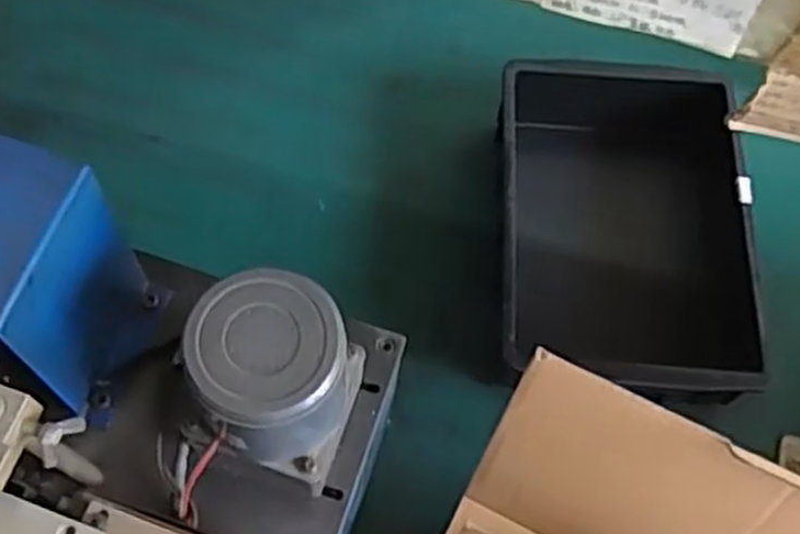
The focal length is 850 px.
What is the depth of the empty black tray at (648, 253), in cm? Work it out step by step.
Endpoints: (639, 69), (641, 394)
Real span: about 27.3 cm
Span in the image = sqrt((641 - 639)^2 + (394 - 69)^2) = 325 px
Distance = focal length * real span / span in the image = 850 * 27.3 / 325 = 71.4 cm
